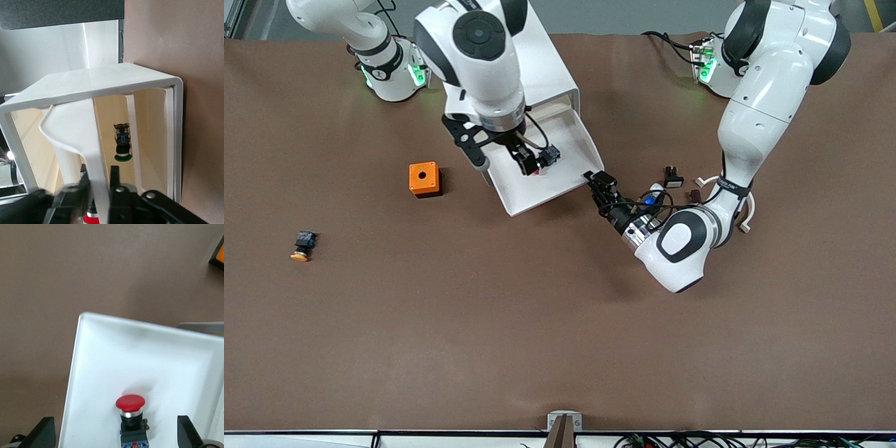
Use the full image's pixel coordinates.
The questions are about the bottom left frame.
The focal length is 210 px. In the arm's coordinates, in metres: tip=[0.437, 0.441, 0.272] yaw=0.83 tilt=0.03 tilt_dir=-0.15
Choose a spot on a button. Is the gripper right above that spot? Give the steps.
Button: at (131, 422)
Spot straight below the gripper: (120, 354)
Offset right in the picture ≈ 0.015 m
Offset up in the picture ≈ -0.050 m
Picture right, in the arm's axes = (cos(yaw), sin(yaw)) = (cos(0.83), sin(0.83)) = (0.675, 0.738)
Picture up, in the arm's axes = (-sin(yaw), cos(yaw)) = (-0.738, 0.675)
Move = offset right × picture right + offset up × picture up = 0.015 × (0.675, 0.738) + (-0.050) × (-0.738, 0.675) = (0.047, -0.023) m
Target = tip + move = (0.437, 0.441) + (0.047, -0.023) = (0.484, 0.418) m
Distance to move = √(0.047² + (-0.023)²) = 0.052 m
Lined up (within 0.02 m)? 0.052 ≥ 0.02, so no
